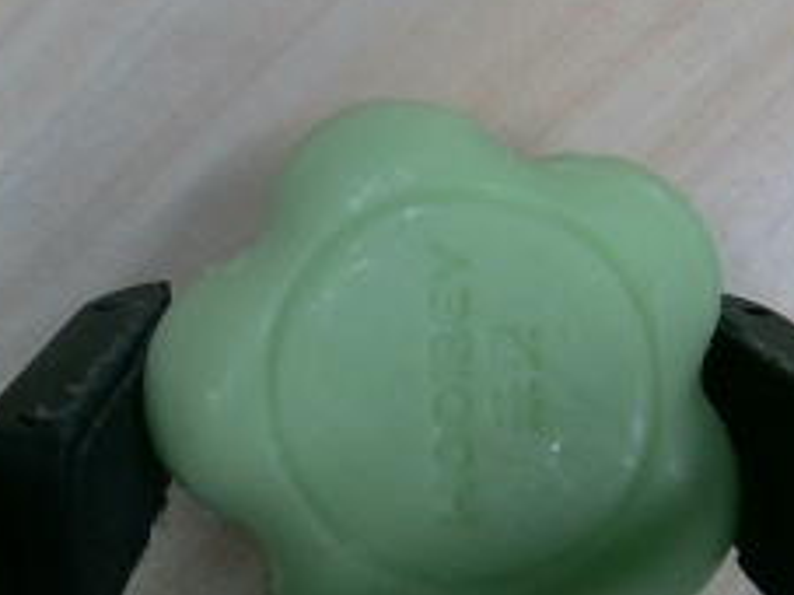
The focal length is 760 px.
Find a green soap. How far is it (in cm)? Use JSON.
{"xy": [428, 407], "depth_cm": 7.2}
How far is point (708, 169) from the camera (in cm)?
11.6
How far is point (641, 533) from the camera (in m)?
0.075
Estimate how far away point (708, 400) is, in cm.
8.2
